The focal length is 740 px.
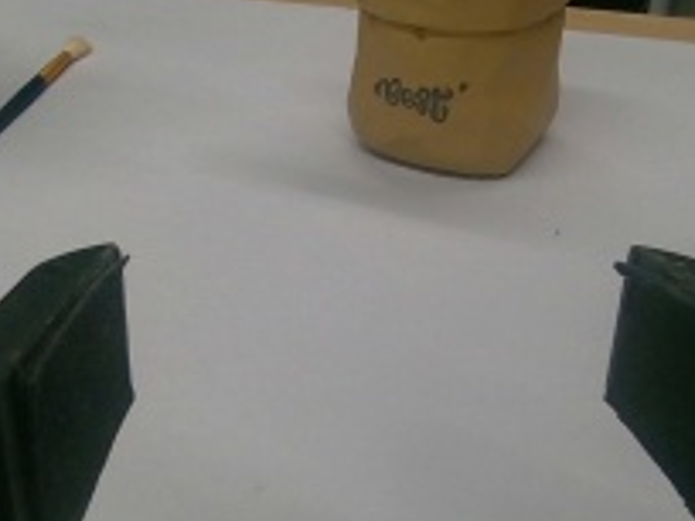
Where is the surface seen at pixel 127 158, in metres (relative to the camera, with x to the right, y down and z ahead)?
(-0.099, -0.046, 0.329)

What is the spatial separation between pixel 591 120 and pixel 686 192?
0.063 meters

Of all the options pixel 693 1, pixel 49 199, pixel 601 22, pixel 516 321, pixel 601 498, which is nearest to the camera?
pixel 601 498

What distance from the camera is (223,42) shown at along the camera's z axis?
436 millimetres

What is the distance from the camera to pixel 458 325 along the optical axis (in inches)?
8.94

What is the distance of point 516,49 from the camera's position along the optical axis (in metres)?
0.261

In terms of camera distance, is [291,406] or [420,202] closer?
[291,406]

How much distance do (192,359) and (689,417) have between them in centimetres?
16.0

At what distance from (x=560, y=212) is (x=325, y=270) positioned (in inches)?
3.50

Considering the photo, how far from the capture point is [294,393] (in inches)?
8.22

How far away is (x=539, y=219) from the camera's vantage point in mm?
269

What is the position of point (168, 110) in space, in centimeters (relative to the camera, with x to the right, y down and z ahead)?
(-9.0, -7.5, 36.5)

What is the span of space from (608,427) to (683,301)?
0.114 metres

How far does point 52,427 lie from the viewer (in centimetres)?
7.3

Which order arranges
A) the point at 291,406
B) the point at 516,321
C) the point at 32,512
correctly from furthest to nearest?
1. the point at 516,321
2. the point at 291,406
3. the point at 32,512

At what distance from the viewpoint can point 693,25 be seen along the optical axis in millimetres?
463

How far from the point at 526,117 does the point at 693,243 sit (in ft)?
0.241

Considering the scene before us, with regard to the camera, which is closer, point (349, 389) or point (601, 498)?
point (601, 498)

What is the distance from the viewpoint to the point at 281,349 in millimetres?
223

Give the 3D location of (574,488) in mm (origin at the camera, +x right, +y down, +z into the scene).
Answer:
(54, 54, 179)

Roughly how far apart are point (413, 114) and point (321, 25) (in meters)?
0.194

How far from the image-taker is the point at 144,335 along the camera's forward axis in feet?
0.761
